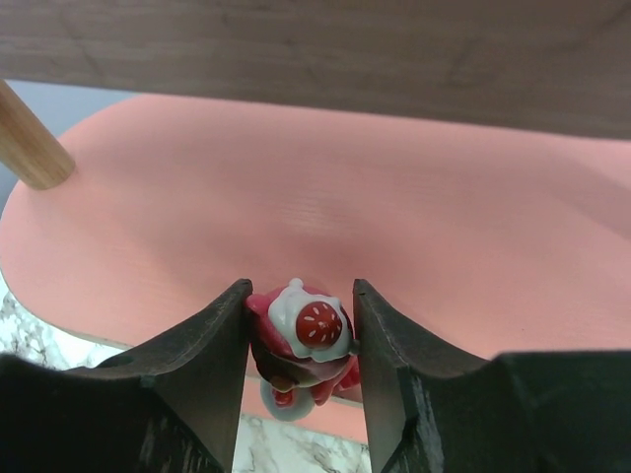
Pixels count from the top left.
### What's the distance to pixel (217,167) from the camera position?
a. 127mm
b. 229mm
b

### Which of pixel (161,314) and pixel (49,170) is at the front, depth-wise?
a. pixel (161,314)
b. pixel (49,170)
a

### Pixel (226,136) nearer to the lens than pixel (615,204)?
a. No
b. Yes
a

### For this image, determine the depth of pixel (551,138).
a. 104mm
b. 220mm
b

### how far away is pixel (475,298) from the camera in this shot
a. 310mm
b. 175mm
b

